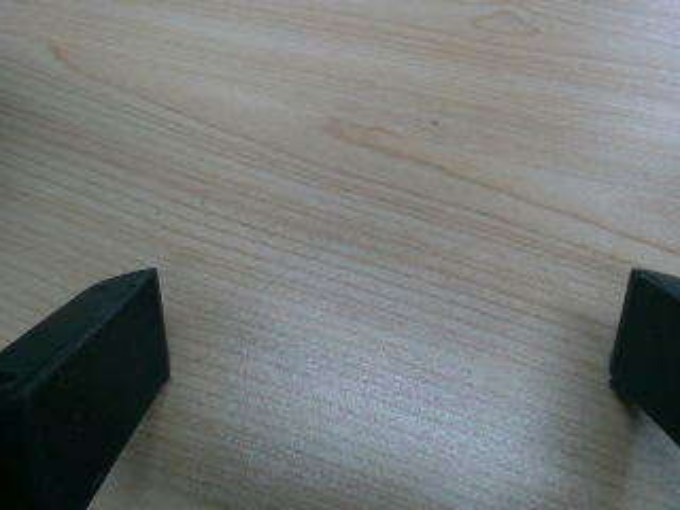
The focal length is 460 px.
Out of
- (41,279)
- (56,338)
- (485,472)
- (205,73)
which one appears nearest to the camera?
(56,338)

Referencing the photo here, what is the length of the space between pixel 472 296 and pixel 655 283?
3.7 centimetres

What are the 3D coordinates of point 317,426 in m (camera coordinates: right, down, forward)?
(-0.004, 0.034, 0.092)

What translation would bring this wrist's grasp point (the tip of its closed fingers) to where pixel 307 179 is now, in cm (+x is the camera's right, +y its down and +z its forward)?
(-1.9, -2.6, 0.6)

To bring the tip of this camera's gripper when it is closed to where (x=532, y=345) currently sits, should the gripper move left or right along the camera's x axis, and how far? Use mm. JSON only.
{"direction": "right", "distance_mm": 30}

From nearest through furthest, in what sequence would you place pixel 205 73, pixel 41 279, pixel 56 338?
pixel 56 338 < pixel 41 279 < pixel 205 73

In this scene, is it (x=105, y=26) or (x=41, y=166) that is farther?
(x=105, y=26)

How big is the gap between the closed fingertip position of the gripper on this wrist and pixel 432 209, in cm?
2.1

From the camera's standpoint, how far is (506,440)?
0.089 m

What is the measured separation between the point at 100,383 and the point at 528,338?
0.266 ft

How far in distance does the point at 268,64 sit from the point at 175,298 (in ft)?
0.249

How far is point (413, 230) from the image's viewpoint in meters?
0.111

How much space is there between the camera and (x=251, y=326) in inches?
3.99

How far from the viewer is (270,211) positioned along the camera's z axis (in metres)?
0.114

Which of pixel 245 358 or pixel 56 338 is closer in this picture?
pixel 56 338

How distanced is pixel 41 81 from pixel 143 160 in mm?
47

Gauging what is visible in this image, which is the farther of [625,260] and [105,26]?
[105,26]

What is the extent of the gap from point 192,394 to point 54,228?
2.23 inches

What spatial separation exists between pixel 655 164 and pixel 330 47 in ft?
0.317

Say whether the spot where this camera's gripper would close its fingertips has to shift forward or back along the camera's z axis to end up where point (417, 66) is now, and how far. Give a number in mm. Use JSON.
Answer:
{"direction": "forward", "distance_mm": 24}

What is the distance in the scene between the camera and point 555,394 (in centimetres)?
9.3

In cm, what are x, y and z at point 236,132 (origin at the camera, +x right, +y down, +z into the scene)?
(-2.8, -3.3, 12.6)

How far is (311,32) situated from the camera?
0.144 metres

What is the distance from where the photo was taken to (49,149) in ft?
0.411

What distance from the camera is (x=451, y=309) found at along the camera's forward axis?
10.2cm

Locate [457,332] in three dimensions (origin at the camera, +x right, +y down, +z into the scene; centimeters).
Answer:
(2.6, 1.7, 9.9)

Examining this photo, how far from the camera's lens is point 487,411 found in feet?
0.301
